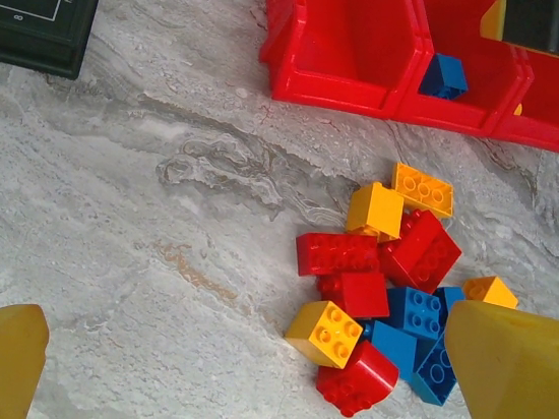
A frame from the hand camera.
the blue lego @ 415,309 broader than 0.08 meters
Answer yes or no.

No

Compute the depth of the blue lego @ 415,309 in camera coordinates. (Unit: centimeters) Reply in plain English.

In this image, the depth of the blue lego @ 415,309 is roughly 29.7 centimeters.

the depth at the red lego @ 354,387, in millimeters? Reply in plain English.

Looking through the camera, the red lego @ 354,387 is about 266 millimeters away.

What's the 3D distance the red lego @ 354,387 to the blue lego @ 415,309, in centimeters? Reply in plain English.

A straight line from the red lego @ 354,387 to the blue lego @ 415,309 would be 7.6 centimeters long.

